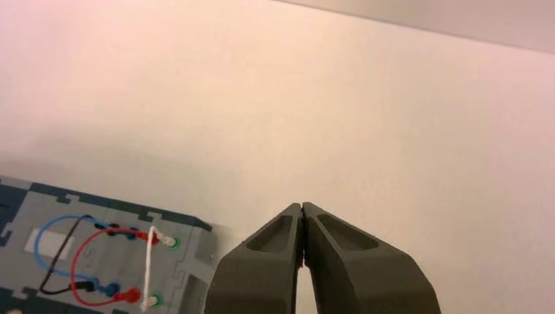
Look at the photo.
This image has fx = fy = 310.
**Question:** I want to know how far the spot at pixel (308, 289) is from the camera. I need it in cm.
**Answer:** 37.6 cm

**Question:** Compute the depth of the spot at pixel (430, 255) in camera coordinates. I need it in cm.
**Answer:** 38.2 cm

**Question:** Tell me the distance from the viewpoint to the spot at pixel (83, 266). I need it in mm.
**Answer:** 322 mm

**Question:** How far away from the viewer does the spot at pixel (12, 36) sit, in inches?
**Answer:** 22.2 in

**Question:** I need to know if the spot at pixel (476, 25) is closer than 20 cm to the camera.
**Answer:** nope

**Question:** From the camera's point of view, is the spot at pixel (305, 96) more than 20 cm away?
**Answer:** yep

